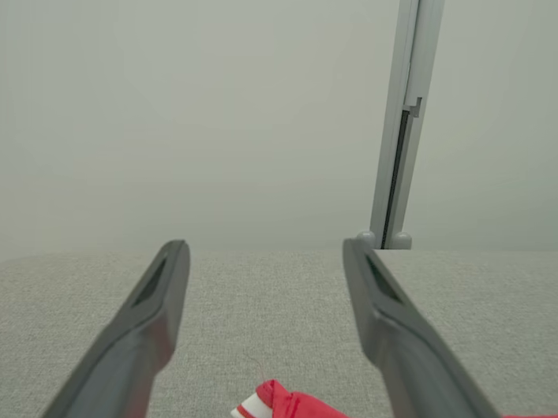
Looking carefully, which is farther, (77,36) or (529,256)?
(77,36)

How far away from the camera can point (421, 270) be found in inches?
15.77

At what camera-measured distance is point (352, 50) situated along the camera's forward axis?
652 millimetres

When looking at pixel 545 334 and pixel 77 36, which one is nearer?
pixel 545 334

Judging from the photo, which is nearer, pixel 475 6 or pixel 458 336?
pixel 458 336

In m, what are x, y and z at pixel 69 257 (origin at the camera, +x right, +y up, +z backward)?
(-0.243, -0.057, -0.439)

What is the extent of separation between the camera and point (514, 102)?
2.239 feet

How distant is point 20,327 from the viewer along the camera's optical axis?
309 mm

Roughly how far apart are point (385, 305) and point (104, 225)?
2.513 ft

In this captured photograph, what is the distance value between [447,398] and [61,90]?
0.758 meters

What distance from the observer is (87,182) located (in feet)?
2.364

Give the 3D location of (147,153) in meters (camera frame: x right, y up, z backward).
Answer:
(-0.239, 0.101, -0.704)

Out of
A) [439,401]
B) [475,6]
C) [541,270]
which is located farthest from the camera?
[475,6]

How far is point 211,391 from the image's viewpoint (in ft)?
0.804

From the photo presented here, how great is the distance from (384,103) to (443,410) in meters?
0.678

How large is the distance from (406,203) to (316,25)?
1.194ft

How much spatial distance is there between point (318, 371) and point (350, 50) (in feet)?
1.808

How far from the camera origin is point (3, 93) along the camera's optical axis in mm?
657

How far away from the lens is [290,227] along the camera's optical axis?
2.502 ft

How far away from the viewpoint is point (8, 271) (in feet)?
1.345

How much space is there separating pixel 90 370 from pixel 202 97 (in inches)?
25.75

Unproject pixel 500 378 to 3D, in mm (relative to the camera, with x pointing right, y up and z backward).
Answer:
(153, -117, -258)

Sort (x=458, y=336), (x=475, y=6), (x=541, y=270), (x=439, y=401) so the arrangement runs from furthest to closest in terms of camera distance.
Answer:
(x=475, y=6)
(x=541, y=270)
(x=458, y=336)
(x=439, y=401)
